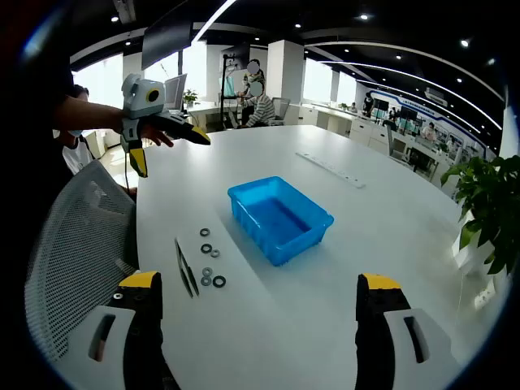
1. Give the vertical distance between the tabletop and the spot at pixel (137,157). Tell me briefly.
It's 14.7 cm up.
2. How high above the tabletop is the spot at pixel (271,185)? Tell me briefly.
It's 3.4 cm up.
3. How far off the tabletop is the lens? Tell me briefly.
The camera is at 22.8 cm.
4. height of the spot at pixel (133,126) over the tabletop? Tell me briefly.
Its height is 19.2 cm.
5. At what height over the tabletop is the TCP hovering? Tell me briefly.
The tips are 10.5 cm up.
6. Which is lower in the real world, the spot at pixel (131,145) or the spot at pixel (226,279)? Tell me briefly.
The spot at pixel (226,279) is lower.
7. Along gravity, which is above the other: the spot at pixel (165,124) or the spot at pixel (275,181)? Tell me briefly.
The spot at pixel (165,124) is higher.
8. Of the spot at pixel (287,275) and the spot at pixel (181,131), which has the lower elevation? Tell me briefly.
The spot at pixel (287,275) is lower.
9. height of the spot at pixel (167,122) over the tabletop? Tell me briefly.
Its height is 18.0 cm.
